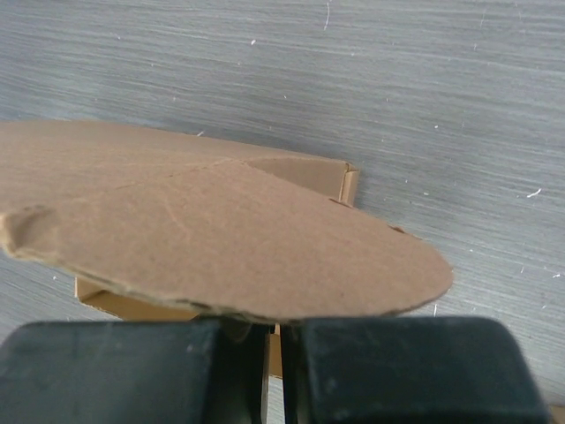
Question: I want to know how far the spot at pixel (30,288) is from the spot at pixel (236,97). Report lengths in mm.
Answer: 376 millimeters.

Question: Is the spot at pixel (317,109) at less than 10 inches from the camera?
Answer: No.

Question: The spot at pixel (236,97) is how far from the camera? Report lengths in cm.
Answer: 38.6 centimeters.

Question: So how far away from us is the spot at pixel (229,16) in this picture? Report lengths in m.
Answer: 0.392 meters.

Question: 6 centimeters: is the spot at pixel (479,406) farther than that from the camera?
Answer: No.

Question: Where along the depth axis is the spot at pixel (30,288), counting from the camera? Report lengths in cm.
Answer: 46.3 centimeters.

